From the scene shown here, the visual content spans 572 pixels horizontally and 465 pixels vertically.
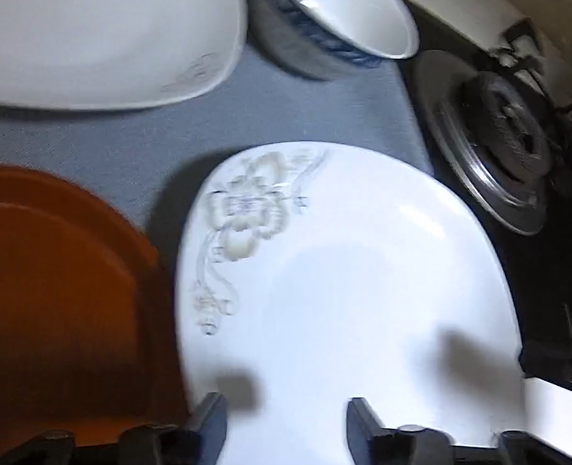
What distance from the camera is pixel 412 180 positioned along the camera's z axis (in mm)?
271

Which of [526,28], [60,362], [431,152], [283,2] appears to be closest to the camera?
[60,362]

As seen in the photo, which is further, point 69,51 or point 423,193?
point 423,193

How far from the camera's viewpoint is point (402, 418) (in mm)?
232

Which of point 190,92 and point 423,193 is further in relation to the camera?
point 423,193

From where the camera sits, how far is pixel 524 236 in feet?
1.339

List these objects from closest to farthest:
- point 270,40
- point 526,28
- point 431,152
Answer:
point 270,40 < point 431,152 < point 526,28

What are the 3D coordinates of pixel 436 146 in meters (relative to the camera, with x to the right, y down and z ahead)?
(0.122, -0.073, 0.372)

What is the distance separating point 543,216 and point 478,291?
0.764 ft

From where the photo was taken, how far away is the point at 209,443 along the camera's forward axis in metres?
0.107

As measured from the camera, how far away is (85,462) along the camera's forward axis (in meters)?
0.084

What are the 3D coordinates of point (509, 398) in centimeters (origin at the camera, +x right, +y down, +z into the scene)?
(13.8, 9.8, 25.5)

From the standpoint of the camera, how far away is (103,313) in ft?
0.555

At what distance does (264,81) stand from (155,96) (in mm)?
95

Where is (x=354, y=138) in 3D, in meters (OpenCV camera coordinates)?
(0.044, -0.062, 0.303)

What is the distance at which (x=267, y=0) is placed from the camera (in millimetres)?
258

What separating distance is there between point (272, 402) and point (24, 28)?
0.218 meters

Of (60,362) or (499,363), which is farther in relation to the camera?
(499,363)

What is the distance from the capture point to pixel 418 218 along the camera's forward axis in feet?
0.901

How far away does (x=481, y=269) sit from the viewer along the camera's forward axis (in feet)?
0.917

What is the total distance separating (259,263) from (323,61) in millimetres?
137

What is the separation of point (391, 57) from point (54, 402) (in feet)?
0.825

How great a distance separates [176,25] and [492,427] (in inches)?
11.67
